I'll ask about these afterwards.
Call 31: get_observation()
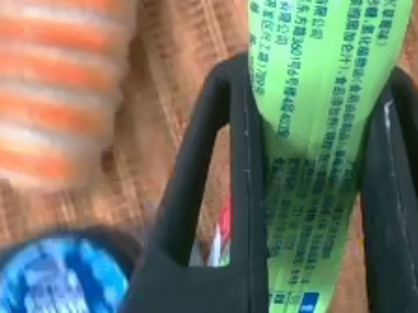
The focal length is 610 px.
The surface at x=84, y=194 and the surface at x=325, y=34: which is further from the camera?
the surface at x=84, y=194
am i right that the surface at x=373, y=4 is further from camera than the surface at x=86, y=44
no
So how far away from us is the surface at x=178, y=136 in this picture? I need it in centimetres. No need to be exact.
27cm
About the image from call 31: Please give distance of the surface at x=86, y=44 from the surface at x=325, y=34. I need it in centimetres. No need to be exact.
16cm
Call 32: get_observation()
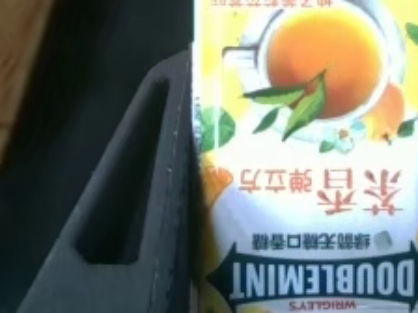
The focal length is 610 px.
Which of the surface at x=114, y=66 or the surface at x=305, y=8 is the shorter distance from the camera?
the surface at x=305, y=8
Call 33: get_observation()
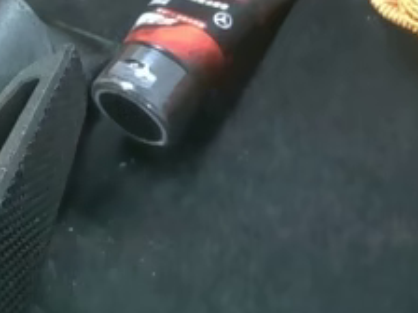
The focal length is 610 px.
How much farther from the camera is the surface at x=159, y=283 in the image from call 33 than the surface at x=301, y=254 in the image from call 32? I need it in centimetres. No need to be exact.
20cm
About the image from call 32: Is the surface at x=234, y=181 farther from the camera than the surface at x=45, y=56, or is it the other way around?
the surface at x=45, y=56
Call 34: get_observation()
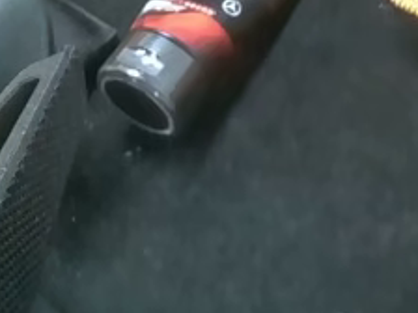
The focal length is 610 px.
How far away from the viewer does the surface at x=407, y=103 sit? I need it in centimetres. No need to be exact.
28cm
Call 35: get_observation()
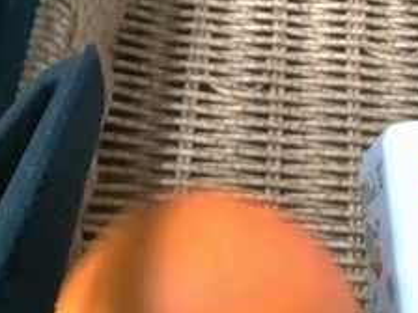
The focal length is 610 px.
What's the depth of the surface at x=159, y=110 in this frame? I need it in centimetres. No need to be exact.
21cm
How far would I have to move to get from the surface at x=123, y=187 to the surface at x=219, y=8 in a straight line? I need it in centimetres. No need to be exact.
7cm
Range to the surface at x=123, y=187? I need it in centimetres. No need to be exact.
21cm
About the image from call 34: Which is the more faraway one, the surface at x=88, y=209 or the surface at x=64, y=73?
the surface at x=88, y=209
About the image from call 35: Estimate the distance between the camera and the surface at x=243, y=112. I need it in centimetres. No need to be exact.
21cm
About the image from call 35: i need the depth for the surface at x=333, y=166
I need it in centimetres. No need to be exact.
21cm
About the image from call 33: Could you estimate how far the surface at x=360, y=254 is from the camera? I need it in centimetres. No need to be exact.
28cm
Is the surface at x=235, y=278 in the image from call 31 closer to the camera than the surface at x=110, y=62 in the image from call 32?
yes
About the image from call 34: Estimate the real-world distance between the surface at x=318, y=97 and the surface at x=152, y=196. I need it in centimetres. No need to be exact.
10cm
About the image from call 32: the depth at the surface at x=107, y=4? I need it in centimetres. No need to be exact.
29cm
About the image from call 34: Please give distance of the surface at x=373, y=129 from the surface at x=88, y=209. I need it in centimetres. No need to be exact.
15cm
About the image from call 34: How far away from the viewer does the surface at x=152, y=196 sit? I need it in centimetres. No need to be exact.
30cm
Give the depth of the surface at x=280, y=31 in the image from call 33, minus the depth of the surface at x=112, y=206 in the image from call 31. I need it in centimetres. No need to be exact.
5cm
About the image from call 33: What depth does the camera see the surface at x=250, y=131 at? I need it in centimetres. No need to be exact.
31cm
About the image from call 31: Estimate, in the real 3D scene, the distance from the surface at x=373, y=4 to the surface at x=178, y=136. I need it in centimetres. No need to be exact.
18cm
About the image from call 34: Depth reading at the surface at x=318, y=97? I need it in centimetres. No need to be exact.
30cm
